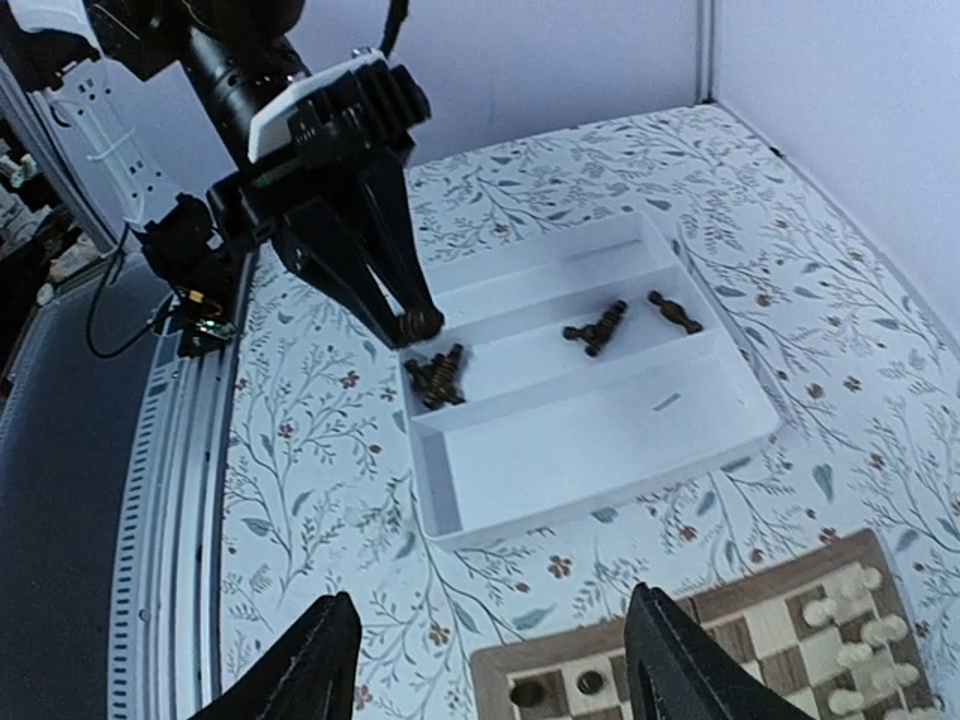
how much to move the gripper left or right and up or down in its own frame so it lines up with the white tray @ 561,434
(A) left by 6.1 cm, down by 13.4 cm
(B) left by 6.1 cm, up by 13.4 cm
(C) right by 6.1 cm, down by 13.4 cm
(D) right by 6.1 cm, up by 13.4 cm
(C) right by 6.1 cm, down by 13.4 cm
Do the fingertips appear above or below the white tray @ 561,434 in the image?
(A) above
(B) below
(B) below
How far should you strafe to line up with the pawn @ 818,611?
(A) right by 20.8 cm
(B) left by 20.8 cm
(A) right by 20.8 cm
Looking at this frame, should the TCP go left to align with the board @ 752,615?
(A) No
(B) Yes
(A) No
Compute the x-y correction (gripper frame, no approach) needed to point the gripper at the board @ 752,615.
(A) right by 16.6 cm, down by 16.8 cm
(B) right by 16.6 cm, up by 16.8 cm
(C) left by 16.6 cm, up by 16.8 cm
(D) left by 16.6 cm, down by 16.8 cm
(A) right by 16.6 cm, down by 16.8 cm
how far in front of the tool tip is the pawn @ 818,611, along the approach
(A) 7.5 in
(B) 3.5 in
(B) 3.5 in
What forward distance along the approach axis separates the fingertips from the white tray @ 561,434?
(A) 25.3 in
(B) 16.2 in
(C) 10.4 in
(C) 10.4 in
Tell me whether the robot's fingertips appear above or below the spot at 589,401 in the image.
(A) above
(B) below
(B) below
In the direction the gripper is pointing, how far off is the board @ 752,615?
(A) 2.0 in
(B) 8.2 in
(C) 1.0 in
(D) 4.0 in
(D) 4.0 in
